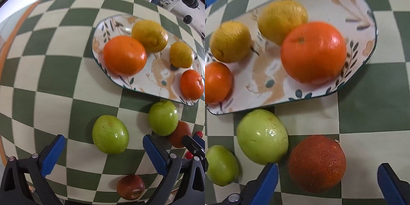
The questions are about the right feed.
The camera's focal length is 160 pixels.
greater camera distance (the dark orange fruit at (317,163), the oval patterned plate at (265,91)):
oval patterned plate
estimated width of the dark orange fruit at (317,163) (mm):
52
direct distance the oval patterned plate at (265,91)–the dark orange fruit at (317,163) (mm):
112
